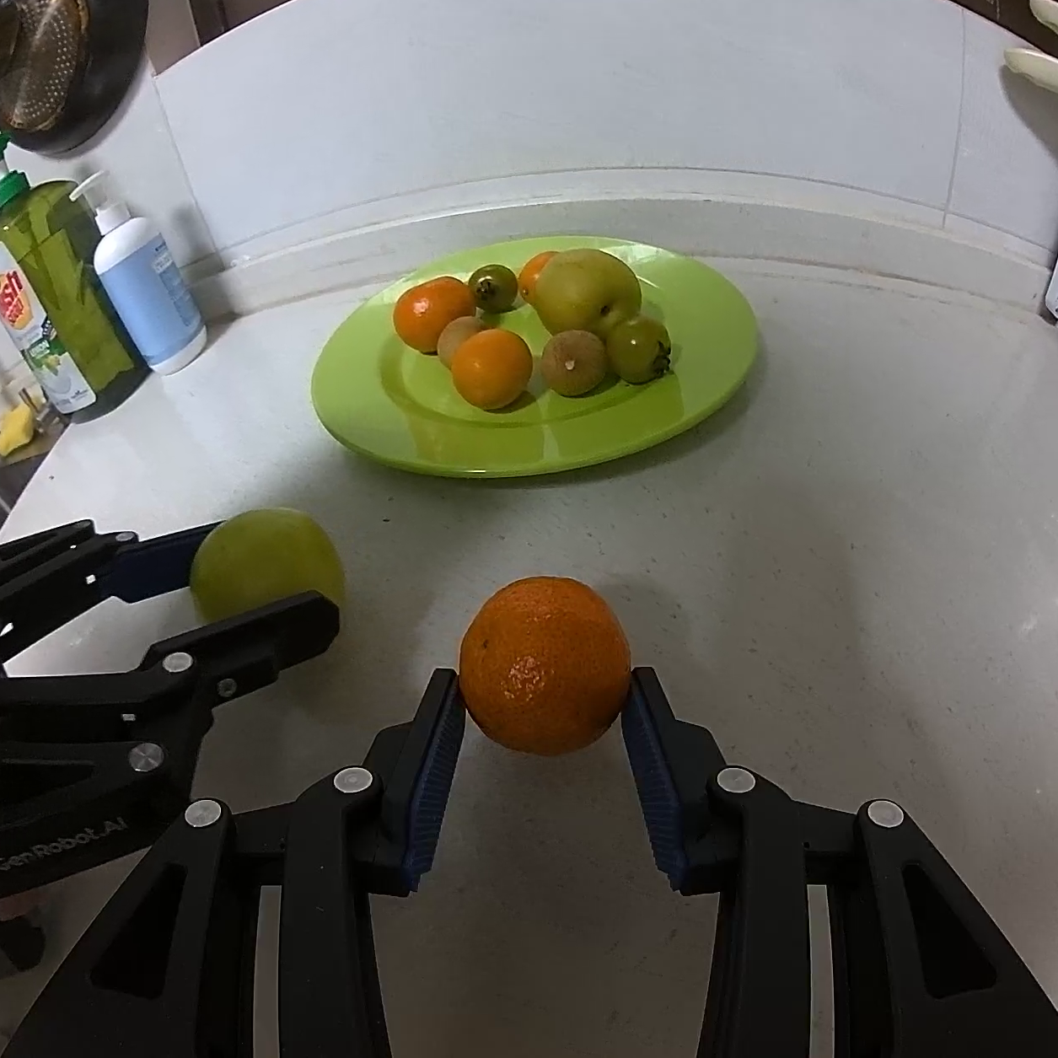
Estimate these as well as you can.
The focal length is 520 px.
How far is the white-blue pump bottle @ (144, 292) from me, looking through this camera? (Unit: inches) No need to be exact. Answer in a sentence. The camera is separated from the white-blue pump bottle @ (144, 292) by 11 inches.
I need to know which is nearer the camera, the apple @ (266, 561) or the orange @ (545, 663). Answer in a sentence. Measured from the camera, the closer of the apple @ (266, 561) and the orange @ (545, 663) is the orange.
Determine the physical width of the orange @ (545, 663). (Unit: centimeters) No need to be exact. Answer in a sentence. The estimated width of the orange @ (545, 663) is 4 centimeters.
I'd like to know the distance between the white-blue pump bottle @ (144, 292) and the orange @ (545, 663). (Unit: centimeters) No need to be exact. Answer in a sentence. A straight line from the white-blue pump bottle @ (144, 292) to the orange @ (545, 663) would be 40 centimeters long.
